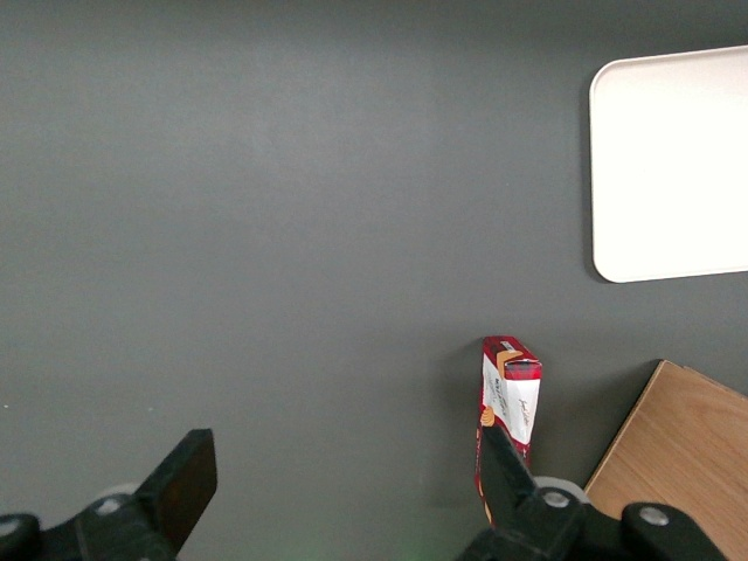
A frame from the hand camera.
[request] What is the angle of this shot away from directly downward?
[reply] About 9 deg
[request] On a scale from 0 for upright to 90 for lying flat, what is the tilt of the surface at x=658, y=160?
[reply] About 89 deg
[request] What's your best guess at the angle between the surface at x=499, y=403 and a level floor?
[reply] About 81 deg
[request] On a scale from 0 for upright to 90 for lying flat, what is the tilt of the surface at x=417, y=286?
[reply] About 90 deg
